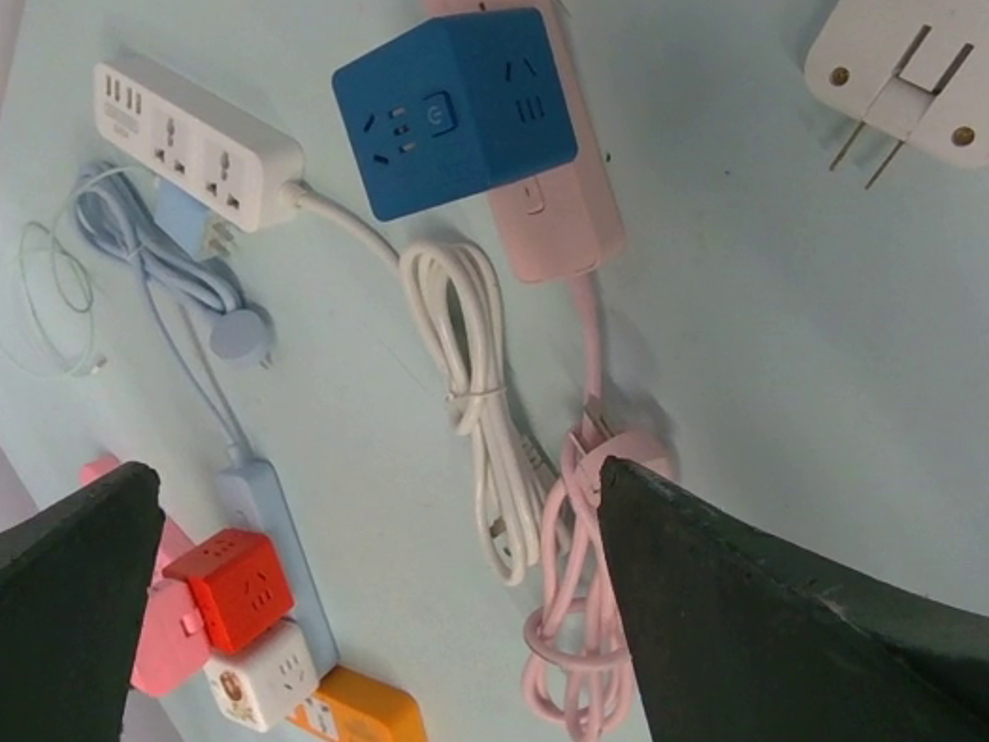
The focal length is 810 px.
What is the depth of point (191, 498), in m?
0.69
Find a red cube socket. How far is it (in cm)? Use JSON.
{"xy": [232, 575], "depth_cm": 54.7}
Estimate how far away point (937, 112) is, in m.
0.24
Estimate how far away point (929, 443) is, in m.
0.29
